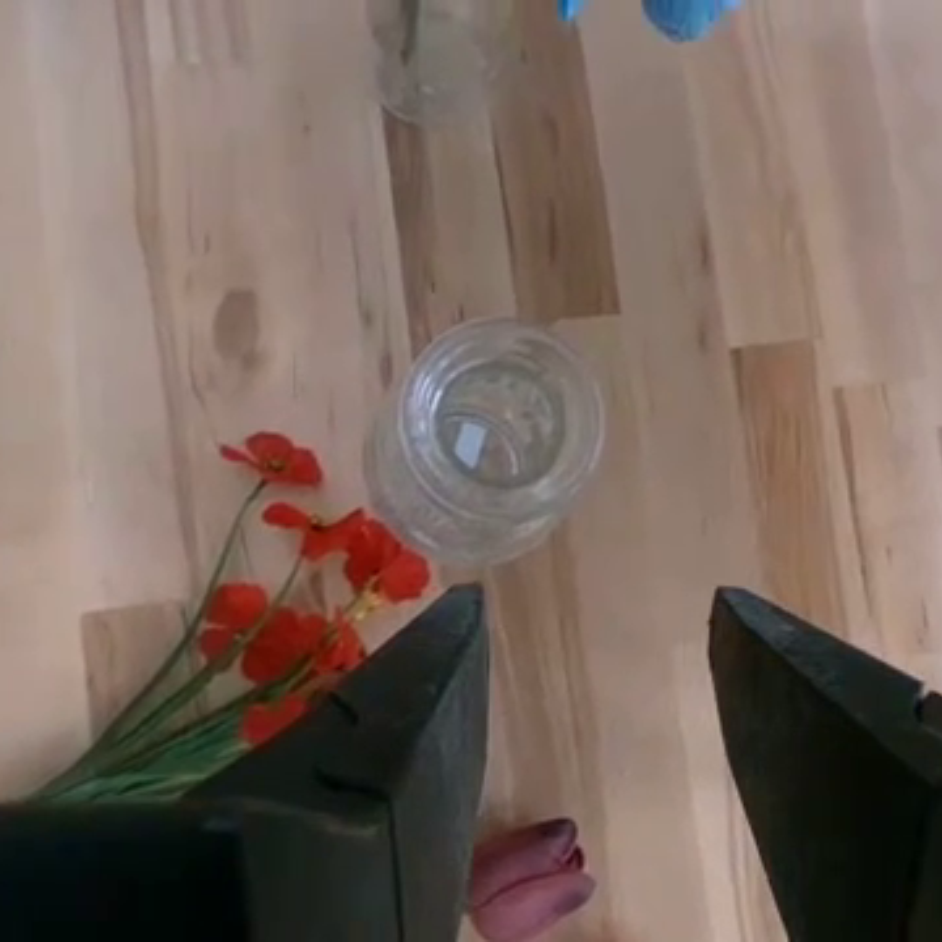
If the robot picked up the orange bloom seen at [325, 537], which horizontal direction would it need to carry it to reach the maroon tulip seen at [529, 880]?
Right.
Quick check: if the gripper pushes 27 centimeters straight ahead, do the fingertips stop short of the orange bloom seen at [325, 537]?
No.
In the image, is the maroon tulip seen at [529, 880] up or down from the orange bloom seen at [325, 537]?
Down.
